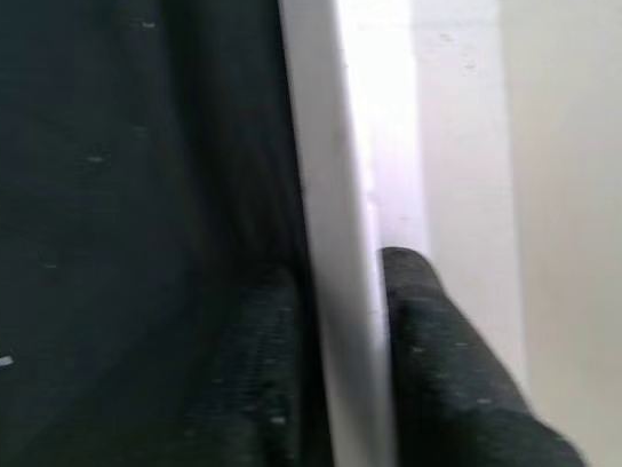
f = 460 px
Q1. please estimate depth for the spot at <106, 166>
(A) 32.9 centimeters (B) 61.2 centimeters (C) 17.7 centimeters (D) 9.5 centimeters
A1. D

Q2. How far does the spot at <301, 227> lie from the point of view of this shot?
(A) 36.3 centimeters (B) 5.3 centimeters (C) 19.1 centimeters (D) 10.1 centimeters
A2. D

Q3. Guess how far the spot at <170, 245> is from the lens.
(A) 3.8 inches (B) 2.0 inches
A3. A

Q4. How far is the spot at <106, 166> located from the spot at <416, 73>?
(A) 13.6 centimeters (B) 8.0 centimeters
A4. B

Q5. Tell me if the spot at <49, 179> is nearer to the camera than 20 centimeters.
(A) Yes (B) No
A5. A

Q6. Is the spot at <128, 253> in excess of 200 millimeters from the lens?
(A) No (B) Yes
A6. A

